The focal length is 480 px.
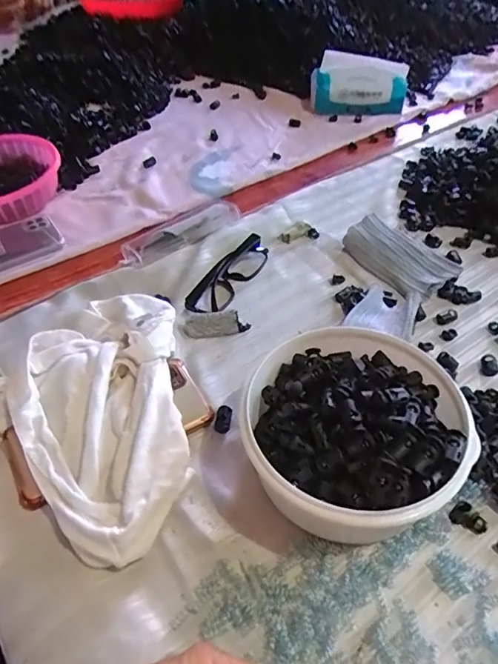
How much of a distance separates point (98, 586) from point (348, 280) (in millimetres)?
386

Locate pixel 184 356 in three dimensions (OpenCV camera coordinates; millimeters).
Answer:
(-65, 25, 482)

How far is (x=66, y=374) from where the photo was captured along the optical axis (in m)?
0.431

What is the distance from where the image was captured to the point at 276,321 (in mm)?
523

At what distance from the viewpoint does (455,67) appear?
1.003 m

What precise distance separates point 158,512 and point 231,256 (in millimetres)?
314

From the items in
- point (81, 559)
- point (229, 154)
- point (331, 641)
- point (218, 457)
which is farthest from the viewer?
point (229, 154)

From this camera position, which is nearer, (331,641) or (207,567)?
(331,641)

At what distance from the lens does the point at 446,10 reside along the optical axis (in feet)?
3.547

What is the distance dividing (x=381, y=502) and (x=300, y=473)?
6.0 cm

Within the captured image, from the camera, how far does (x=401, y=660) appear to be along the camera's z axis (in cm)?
30.4

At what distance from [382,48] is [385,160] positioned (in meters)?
0.363

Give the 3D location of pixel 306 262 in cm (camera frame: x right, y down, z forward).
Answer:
(6.9, -8.4, 58.2)

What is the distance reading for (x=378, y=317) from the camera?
1.569 ft

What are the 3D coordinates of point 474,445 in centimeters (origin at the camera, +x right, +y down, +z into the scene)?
(15.1, 7.6, 32.2)

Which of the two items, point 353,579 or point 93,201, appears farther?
point 93,201

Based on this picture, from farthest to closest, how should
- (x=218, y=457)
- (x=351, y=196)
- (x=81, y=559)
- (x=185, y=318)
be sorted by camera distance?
(x=351, y=196), (x=185, y=318), (x=218, y=457), (x=81, y=559)

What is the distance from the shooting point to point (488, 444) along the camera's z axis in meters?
0.395

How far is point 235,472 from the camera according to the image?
1.302 feet

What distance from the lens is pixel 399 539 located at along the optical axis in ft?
1.143

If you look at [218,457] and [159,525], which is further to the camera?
[218,457]

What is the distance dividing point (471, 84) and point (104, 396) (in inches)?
37.32

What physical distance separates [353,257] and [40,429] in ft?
1.236
